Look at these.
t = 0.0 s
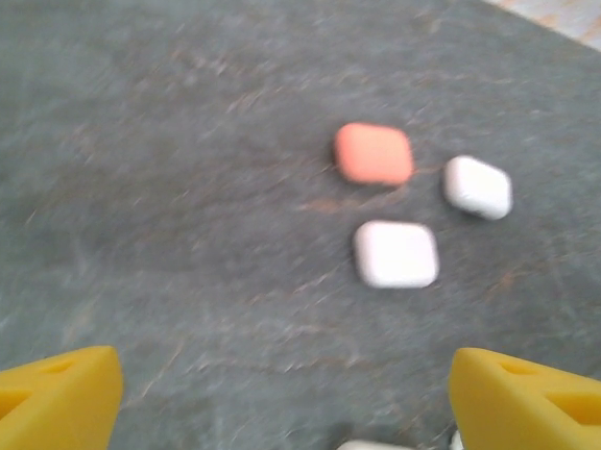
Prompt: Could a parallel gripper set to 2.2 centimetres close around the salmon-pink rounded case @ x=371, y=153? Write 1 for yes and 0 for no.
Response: 0

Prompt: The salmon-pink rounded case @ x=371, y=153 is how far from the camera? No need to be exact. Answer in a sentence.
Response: The salmon-pink rounded case @ x=371, y=153 sits about 29 centimetres away.

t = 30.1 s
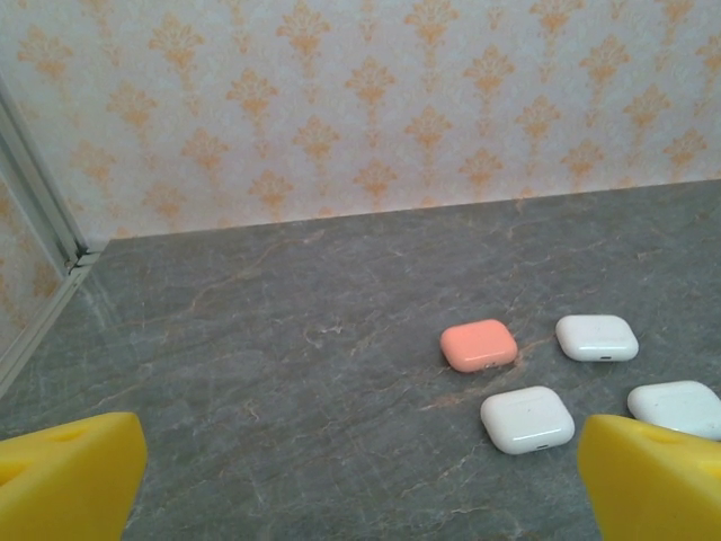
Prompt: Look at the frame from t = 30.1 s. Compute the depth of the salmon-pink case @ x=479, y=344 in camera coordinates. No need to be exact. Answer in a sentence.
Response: Its depth is about 37 centimetres.

